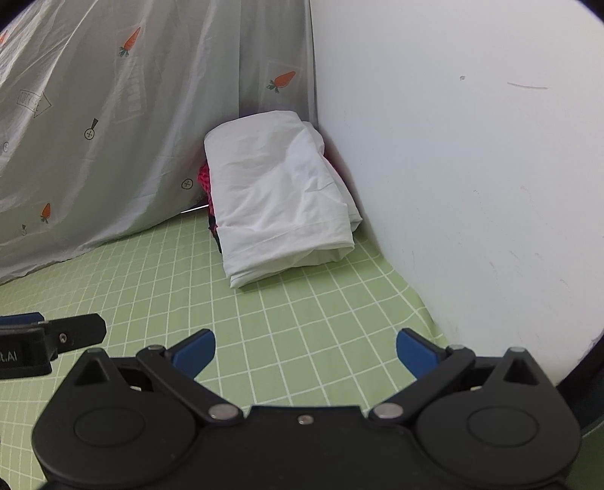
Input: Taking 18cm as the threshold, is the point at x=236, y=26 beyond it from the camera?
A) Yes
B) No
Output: A) Yes
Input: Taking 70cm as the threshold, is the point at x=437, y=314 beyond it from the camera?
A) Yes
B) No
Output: B) No
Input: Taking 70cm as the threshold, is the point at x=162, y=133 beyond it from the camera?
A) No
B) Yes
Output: A) No
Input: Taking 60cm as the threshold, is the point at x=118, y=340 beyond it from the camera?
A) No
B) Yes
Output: A) No
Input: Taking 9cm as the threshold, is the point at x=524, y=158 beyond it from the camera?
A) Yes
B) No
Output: A) Yes
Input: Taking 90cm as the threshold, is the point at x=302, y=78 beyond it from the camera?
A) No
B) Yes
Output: A) No
